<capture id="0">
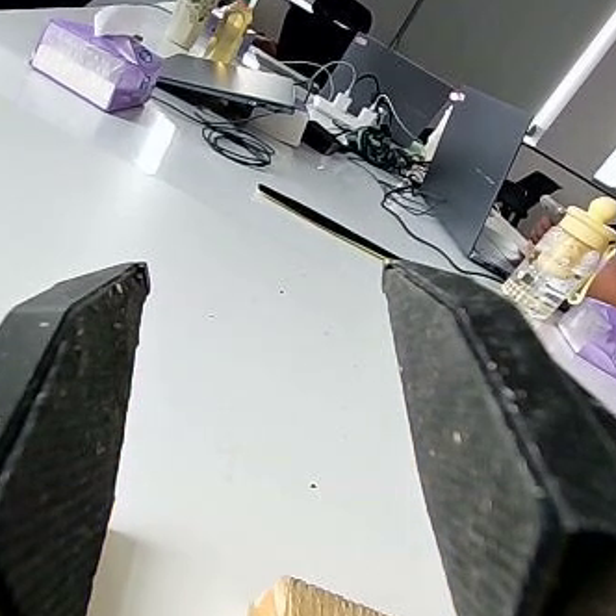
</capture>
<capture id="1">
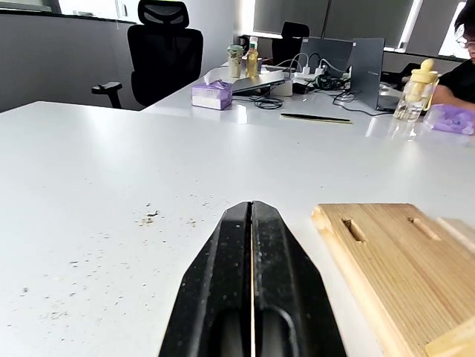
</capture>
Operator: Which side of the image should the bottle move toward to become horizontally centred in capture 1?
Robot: left
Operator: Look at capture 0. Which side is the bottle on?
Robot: right
